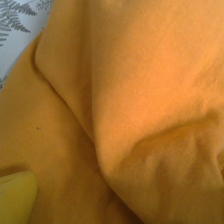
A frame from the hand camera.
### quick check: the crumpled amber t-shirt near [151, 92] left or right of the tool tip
right

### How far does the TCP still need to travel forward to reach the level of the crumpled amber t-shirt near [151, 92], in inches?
0.6

